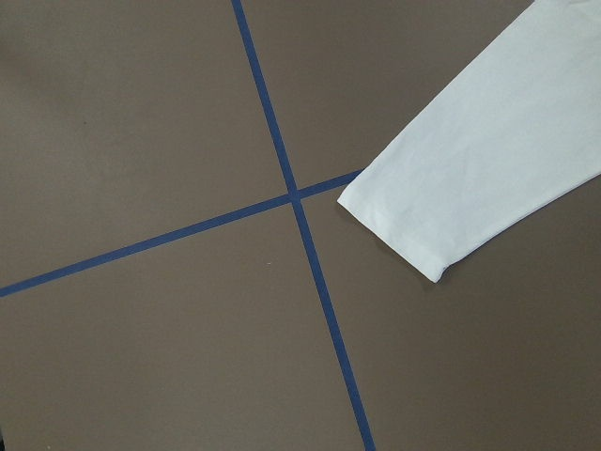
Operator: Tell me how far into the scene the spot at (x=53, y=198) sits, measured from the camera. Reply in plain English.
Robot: The spot at (x=53, y=198) is at a depth of 19.7in.
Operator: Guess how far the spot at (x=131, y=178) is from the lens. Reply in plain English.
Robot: The photo places the spot at (x=131, y=178) at a depth of 19.2in.
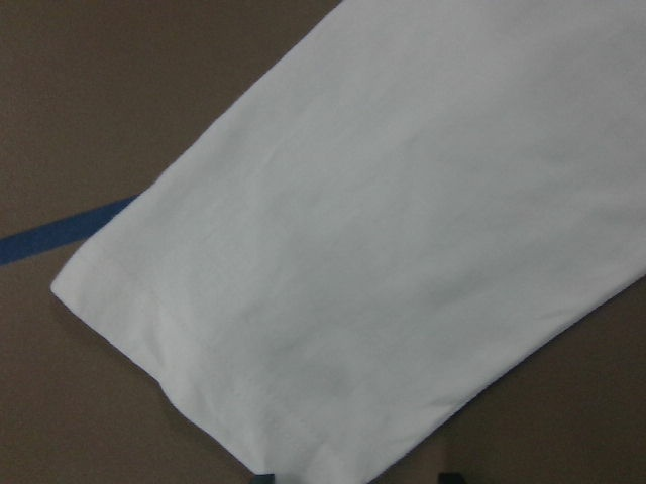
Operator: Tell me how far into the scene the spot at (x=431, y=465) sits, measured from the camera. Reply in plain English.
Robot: The spot at (x=431, y=465) is at a depth of 6.1in.
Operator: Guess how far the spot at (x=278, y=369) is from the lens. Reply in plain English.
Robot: The photo places the spot at (x=278, y=369) at a depth of 6.3in.
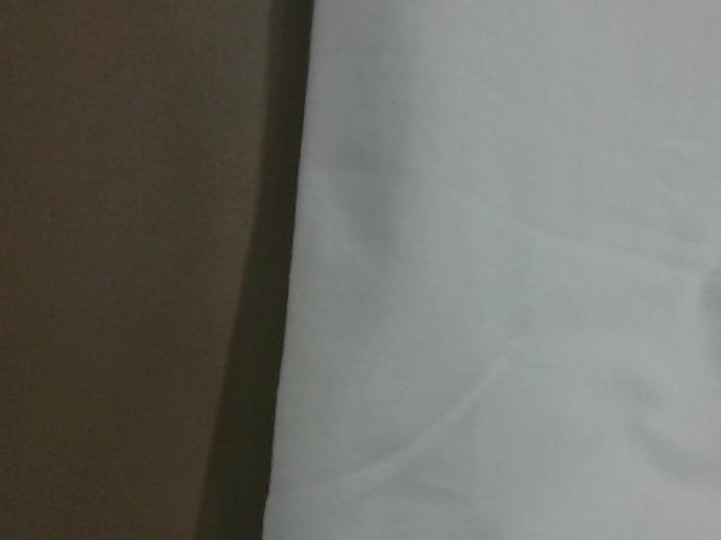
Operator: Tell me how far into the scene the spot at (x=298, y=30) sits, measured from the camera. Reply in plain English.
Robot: The spot at (x=298, y=30) is at a depth of 6.0in.
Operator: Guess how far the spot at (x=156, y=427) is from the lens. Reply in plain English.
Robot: The photo places the spot at (x=156, y=427) at a depth of 5.6in.
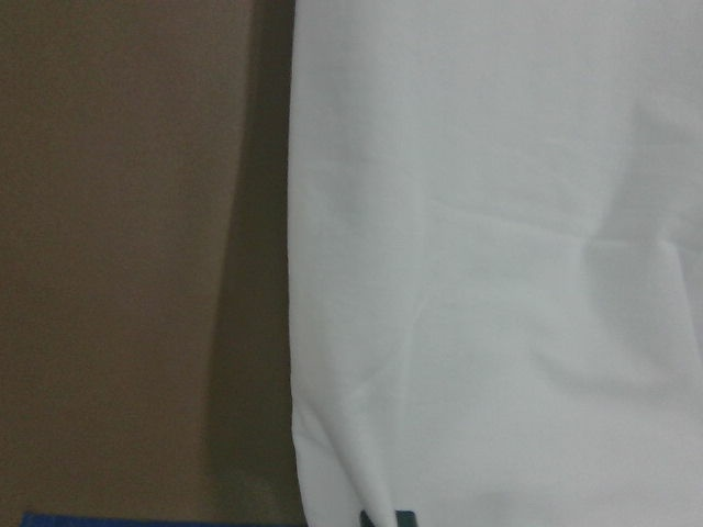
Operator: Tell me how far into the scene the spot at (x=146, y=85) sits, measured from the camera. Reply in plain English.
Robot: The spot at (x=146, y=85) is at a depth of 5.5in.
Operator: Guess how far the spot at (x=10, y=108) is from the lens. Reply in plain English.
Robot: The photo places the spot at (x=10, y=108) at a depth of 5.0in.
